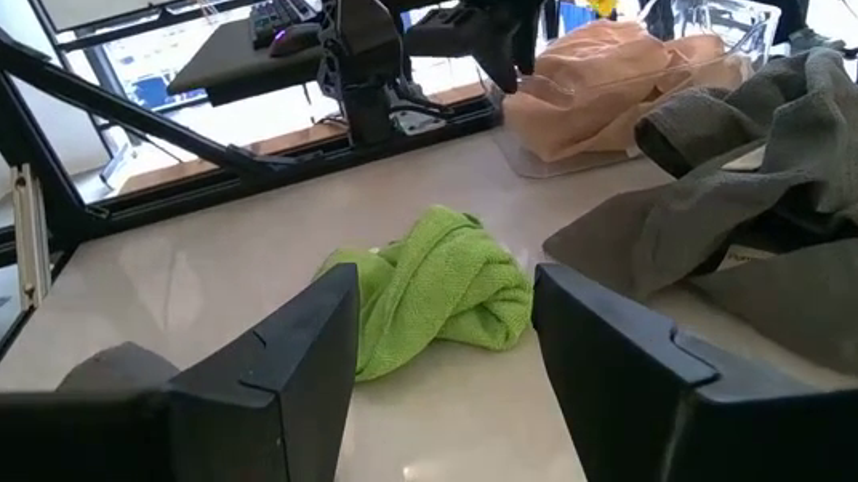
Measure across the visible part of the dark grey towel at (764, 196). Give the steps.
Actual size ≈ 16.4 cm
Opposite edges: (725, 307), (815, 52)
Size in pixels = √((815 − 725)² + (307 − 52)²) = 270 px
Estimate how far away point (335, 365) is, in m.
0.081
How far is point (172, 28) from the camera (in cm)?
297.0
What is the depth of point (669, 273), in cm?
31.9
